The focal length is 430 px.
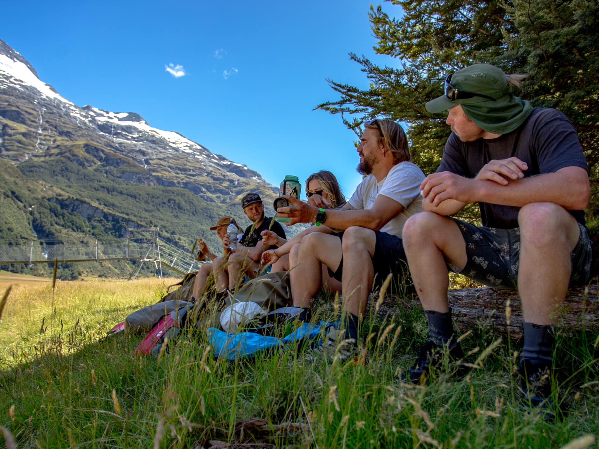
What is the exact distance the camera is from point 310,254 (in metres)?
2.81

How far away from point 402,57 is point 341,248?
12.0 feet

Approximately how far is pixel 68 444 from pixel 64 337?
336cm

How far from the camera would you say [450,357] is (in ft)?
5.75

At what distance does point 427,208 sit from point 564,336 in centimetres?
85

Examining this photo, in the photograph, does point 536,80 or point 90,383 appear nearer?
point 90,383

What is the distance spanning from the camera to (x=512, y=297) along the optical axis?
2.39 meters

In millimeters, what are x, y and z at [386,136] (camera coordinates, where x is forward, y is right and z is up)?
(3246, 651, 646)

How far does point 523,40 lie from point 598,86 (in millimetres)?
663

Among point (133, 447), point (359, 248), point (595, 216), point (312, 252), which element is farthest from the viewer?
point (595, 216)

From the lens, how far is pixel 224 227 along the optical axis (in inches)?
163

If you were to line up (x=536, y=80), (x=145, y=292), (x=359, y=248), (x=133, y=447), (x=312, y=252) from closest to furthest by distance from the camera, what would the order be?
(x=133, y=447)
(x=359, y=248)
(x=312, y=252)
(x=536, y=80)
(x=145, y=292)

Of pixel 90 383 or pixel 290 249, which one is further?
pixel 290 249

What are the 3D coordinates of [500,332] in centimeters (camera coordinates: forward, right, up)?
(228, 108, -58)

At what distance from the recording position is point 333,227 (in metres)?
2.67

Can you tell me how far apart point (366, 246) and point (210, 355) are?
40.7 inches

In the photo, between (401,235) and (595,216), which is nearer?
(401,235)

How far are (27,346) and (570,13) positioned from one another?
6.16 metres

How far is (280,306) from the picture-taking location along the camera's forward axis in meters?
3.27

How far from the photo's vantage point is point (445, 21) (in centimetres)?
508

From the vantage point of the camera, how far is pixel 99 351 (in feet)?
9.03

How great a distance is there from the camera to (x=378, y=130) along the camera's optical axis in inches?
130

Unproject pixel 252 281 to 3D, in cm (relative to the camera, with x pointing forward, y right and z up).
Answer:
(238, -26, -32)
